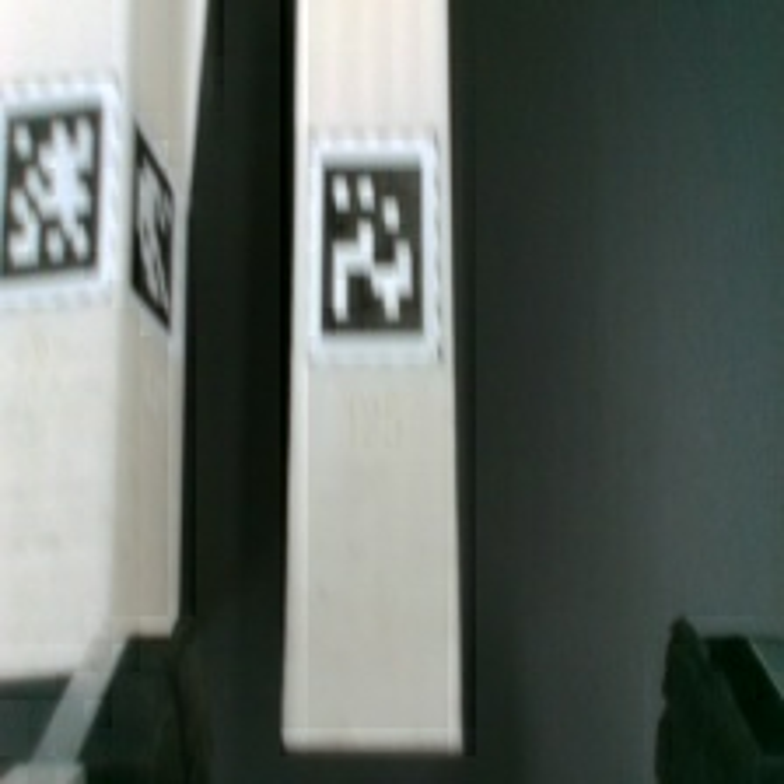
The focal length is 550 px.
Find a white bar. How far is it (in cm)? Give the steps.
Pixel: (372, 614)
Endpoints: (295, 376), (453, 376)
Span in the image = 453 − 295 = 158 px
Real span ≈ 2.9 cm
Depth = focal length × real span ÷ span in the image = 550 × 2.9 ÷ 158 = 10.1 cm
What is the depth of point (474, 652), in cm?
12.5
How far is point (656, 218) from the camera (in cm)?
13.7
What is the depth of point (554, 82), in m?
0.142
